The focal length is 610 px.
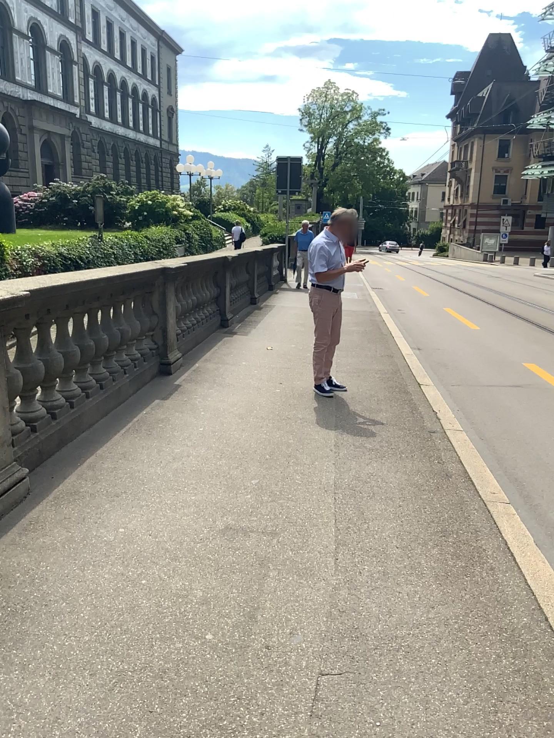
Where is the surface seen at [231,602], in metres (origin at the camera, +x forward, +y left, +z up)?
(2.42, 0.18, -0.95)

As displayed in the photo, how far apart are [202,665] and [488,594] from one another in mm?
1245

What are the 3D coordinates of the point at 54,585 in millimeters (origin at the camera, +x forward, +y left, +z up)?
(2434, 875, -889)

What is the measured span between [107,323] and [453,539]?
2.94m

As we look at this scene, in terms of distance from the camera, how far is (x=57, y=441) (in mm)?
3820

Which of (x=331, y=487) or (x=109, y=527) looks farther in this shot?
(x=331, y=487)

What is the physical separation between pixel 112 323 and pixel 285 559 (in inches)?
105

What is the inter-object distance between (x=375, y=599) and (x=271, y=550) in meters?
0.54

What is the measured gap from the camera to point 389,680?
205 centimetres

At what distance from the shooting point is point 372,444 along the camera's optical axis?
4305mm

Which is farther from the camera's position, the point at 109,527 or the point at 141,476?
the point at 141,476

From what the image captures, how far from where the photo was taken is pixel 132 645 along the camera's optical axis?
6.98 feet

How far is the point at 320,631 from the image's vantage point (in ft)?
7.48

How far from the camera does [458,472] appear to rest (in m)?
3.84

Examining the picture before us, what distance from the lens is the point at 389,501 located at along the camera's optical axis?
3.40m

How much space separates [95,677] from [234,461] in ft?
6.39

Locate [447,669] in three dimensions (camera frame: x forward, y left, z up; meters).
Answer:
(2.11, -0.59, -1.06)

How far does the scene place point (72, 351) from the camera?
4.01m

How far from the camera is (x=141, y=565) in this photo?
2625 millimetres

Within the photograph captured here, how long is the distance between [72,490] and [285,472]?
4.04 feet
